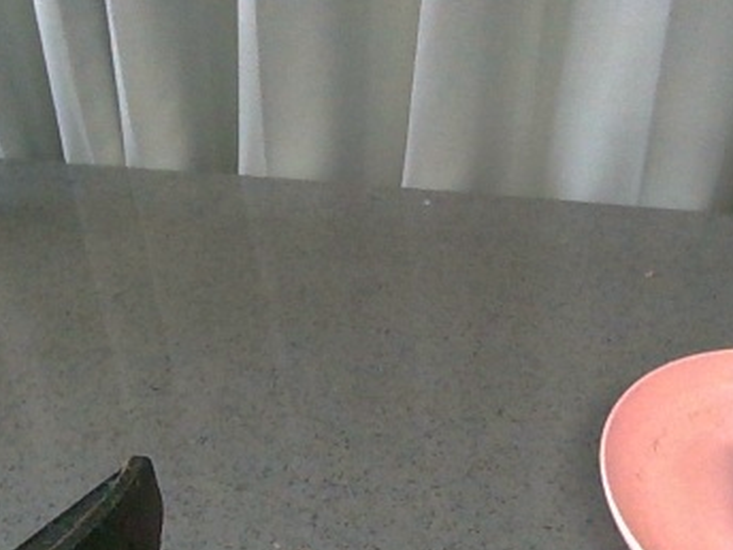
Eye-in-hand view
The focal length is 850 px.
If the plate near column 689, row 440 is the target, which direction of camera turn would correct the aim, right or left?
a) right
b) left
a
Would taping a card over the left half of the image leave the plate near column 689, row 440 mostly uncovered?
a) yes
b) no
a
